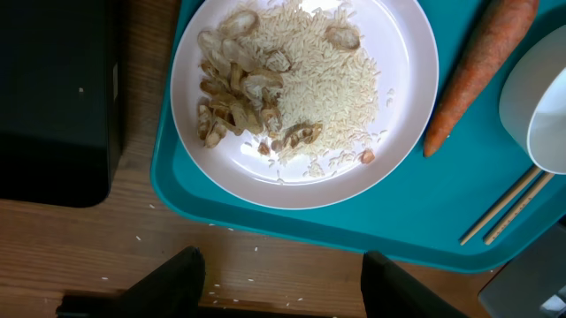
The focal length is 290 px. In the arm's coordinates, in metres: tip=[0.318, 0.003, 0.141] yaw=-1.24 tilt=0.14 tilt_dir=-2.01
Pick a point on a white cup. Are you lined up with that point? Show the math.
White cup: pixel (533, 94)
Spot straight below the gripper: (265, 114)
Gap right in the picture ≈ 0.179 m
Gap up in the picture ≈ 0.018 m
Picture right, in the arm's axes = (cos(yaw), sin(yaw)) = (cos(-1.24), sin(-1.24)) = (0.325, -0.946)
Picture up, in the arm's axes = (-sin(yaw), cos(yaw)) = (0.946, 0.325)
Move = gap right × picture right + gap up × picture up = 0.179 × (0.325, -0.946) + 0.018 × (0.946, 0.325) = (0.075, -0.163) m
Target = tip + move = (0.318, 0.003) + (0.075, -0.163) = (0.393, -0.160) m
Distance to move = √(0.075² + (-0.163)²) = 0.179 m
Lined up (within 0.02 m)? 0.179 ≥ 0.02, so no
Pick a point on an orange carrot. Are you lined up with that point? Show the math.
Orange carrot: pixel (506, 22)
Spot straight below the gripper: (265, 114)
Gap right in the picture ≈ 0.153 m
Gap up in the picture ≈ 0.060 m
Picture right, in the arm's axes = (cos(yaw), sin(yaw)) = (cos(-1.24), sin(-1.24)) = (0.325, -0.946)
Picture up, in the arm's axes = (-sin(yaw), cos(yaw)) = (0.946, 0.325)
Move = gap right × picture right + gap up × picture up = 0.153 × (0.325, -0.946) + 0.060 × (0.946, 0.325) = (0.106, -0.125) m
Target = tip + move = (0.318, 0.003) + (0.106, -0.125) = (0.424, -0.122) m
Distance to move = √(0.106² + (-0.125)²) = 0.164 m
Lined up (within 0.02 m)? 0.164 ≥ 0.02, so no
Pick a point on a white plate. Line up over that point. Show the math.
White plate: pixel (392, 22)
Spot straight below the gripper: (265, 114)
Gap right in the picture ≈ 0.086 m
Gap up in the picture ≈ 0.057 m
Picture right, in the arm's axes = (cos(yaw), sin(yaw)) = (cos(-1.24), sin(-1.24)) = (0.325, -0.946)
Picture up, in the arm's axes = (-sin(yaw), cos(yaw)) = (0.946, 0.325)
Move = gap right × picture right + gap up × picture up = 0.086 × (0.325, -0.946) + 0.057 × (0.946, 0.325) = (0.082, -0.063) m
Target = tip + move = (0.318, 0.003) + (0.082, -0.063) = (0.400, -0.060) m
Distance to move = √(0.082² + (-0.063)²) = 0.103 m
Lined up before moving (within 0.02 m)? 0.103 ≥ 0.02, so no
